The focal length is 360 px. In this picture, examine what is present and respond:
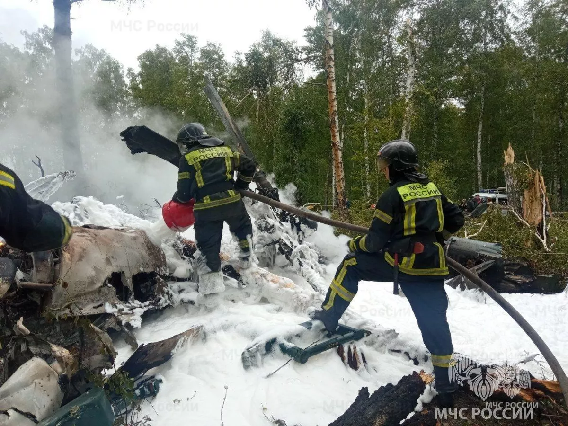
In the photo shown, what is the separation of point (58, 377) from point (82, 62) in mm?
24276

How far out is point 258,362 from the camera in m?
2.73

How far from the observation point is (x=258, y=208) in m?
4.88

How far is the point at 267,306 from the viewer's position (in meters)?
3.83

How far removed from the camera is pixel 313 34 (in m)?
15.7

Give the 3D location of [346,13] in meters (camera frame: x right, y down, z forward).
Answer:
(2.57, -8.23, 14.73)

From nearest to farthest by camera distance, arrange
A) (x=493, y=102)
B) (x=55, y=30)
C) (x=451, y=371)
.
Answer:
(x=451, y=371)
(x=55, y=30)
(x=493, y=102)

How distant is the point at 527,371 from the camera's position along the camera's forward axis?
2.54m

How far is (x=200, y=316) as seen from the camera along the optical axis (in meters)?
3.65

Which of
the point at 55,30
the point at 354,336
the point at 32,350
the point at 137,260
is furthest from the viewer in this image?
the point at 55,30

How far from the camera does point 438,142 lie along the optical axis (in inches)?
745

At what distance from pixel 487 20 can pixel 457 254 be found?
54.8 ft

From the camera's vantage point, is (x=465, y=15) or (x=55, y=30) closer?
(x=55, y=30)

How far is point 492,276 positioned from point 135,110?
1978 cm

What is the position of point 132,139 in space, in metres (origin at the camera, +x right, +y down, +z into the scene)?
(-1.71, -0.83, 4.02)

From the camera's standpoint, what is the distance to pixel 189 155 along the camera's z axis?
3691 millimetres

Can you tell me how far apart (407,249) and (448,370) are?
88cm

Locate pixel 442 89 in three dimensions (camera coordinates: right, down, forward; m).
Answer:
(7.16, -5.60, 16.16)

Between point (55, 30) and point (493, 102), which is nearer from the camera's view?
point (55, 30)

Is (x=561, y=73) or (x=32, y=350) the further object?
(x=561, y=73)

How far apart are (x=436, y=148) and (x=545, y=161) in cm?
688

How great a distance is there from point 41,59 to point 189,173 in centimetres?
2002

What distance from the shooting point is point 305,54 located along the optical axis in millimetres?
13039
